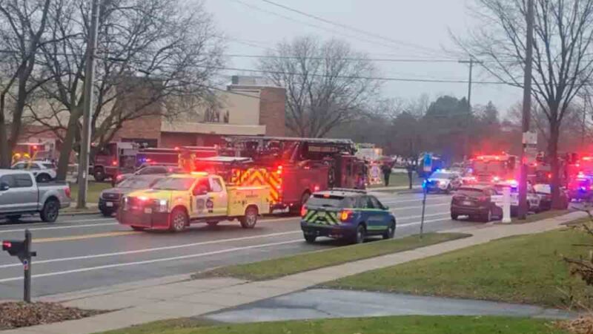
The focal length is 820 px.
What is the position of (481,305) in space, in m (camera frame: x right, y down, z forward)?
(2.94, 2.20, 13.02)

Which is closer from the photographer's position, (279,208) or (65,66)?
(279,208)

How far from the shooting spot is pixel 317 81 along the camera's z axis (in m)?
76.2

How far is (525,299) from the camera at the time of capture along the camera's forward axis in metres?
13.2

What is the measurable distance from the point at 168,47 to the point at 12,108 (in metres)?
13.4

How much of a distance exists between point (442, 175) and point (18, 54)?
33951mm

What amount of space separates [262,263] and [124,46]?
26.9 meters

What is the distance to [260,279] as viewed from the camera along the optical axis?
52.5 ft

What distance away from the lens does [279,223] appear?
3106 cm

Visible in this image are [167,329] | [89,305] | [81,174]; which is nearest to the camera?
[167,329]

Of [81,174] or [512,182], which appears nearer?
[81,174]

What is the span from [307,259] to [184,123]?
58049 millimetres

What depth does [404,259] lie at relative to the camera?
20.0 m

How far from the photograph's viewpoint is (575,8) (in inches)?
1375

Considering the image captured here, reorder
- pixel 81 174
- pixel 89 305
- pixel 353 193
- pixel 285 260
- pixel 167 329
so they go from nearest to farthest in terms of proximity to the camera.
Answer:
pixel 167 329 → pixel 89 305 → pixel 285 260 → pixel 353 193 → pixel 81 174

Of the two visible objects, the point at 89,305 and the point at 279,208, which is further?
the point at 279,208

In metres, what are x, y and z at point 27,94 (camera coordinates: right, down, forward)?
(-14.36, -3.86, 43.84)

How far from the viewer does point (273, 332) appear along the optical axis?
9672 millimetres

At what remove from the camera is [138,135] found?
77.2 m

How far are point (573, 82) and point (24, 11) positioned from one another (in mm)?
25949

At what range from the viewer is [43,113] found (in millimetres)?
67562

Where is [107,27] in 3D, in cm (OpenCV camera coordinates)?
(-929, -688, 4041)

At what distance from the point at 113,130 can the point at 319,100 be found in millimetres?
24708
